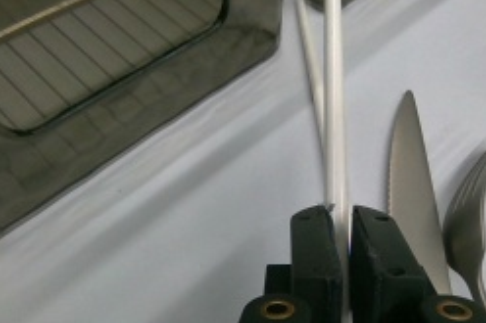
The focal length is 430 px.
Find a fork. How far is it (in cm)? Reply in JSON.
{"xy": [465, 228], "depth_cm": 14.8}
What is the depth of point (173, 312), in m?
0.140
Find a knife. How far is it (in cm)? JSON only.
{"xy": [412, 206], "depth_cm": 16.2}
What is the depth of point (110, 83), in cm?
13.8
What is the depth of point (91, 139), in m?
0.145
